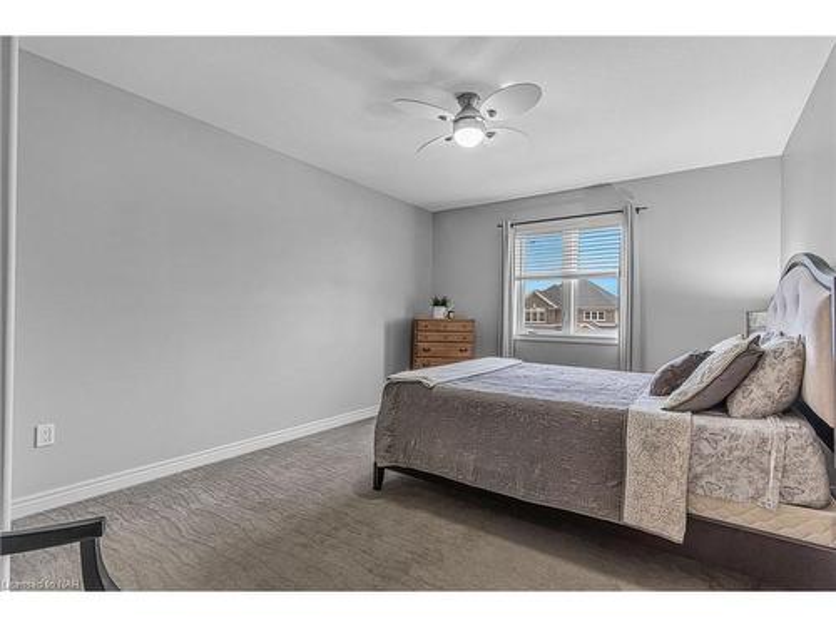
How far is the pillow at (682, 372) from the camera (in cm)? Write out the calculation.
Opposite edges: (651, 396), (697, 351)
Actual span ≈ 33.0 cm
Span in pixels = √((697 - 651)² + (396 - 351)²) = 64 px
Focal length ≈ 400 px
Depth = focal length · actual span / span in pixels = 400 · 33.0 / 64 = 206.2 cm
